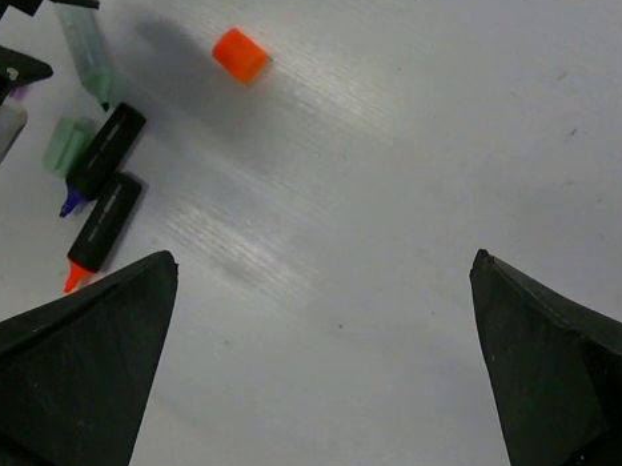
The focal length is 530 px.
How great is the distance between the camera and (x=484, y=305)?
137 mm

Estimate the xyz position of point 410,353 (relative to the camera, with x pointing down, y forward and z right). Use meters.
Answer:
(0.078, 0.342, 0.065)

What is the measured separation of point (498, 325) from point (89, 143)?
362 millimetres

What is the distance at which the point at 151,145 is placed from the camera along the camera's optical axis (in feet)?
1.275

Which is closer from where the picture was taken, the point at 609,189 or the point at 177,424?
the point at 609,189

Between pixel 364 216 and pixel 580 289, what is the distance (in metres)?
0.140

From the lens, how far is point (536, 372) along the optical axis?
3.94 inches

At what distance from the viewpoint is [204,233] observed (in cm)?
38.0

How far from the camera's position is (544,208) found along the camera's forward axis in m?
0.313

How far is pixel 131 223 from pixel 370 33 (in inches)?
8.69

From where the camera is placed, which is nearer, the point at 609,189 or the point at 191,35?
the point at 609,189

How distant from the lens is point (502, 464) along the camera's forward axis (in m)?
0.329

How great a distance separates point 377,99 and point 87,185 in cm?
21.9

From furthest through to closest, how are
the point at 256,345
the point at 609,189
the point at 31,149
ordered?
the point at 31,149
the point at 256,345
the point at 609,189

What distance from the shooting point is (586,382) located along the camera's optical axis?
0.259 feet

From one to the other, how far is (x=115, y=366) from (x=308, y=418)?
0.270 meters

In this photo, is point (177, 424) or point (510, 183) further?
point (177, 424)

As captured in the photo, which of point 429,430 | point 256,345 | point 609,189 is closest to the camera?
point 609,189

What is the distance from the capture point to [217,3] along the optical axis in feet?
1.210

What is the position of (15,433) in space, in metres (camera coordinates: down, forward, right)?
(0.030, 0.082, -0.044)

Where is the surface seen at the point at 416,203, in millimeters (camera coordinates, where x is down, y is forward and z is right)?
(-20, 336, 68)

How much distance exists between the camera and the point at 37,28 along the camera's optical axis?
1.357 ft

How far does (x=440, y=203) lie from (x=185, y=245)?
0.183 meters
